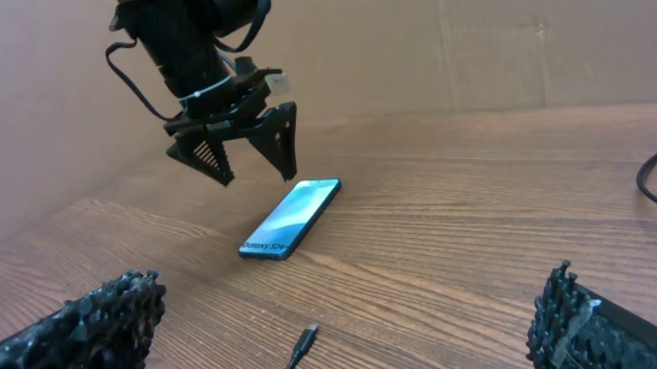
the phone at [272, 243] distance from fingertips ... 38.3 cm.
